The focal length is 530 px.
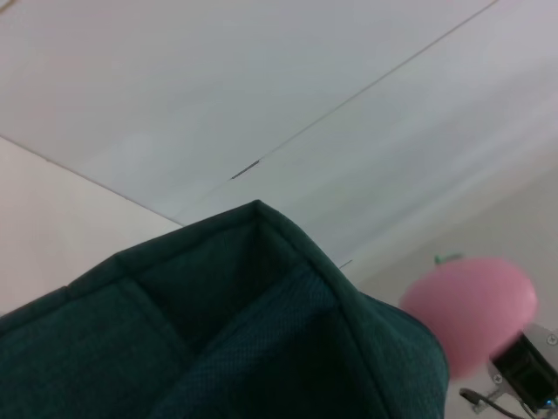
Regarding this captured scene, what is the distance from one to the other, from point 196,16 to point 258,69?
0.104 meters

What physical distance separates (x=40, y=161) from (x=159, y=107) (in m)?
0.120

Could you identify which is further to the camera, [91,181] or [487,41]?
[487,41]

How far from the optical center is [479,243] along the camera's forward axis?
1.539 meters

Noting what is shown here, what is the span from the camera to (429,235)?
1466 mm

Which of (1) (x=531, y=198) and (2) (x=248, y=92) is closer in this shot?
(2) (x=248, y=92)

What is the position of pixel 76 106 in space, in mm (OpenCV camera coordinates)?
(-171, -91, 465)

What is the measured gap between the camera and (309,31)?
1.680 ft

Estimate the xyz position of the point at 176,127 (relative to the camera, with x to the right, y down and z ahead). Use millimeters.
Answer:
(-100, -88, 549)

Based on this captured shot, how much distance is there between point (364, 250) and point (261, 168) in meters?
0.661

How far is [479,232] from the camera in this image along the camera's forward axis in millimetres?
1539

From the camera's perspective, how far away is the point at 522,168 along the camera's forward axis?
4.242ft

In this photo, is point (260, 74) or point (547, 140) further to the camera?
point (547, 140)

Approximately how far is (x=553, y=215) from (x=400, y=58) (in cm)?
109.4

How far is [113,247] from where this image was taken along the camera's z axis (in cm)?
54.2

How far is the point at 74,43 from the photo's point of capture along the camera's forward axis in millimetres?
408

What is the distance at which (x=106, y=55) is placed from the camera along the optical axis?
431 mm

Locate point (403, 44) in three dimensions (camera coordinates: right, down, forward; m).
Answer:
(0.145, -0.188, 0.599)

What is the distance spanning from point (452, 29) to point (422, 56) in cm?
4.3

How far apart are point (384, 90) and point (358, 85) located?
0.169 ft

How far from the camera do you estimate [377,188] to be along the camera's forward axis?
3.134 ft

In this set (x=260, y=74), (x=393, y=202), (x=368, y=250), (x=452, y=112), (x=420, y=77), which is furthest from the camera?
(x=368, y=250)

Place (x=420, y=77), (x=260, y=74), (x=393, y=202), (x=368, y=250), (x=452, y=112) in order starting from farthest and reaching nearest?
1. (x=368, y=250)
2. (x=393, y=202)
3. (x=452, y=112)
4. (x=420, y=77)
5. (x=260, y=74)
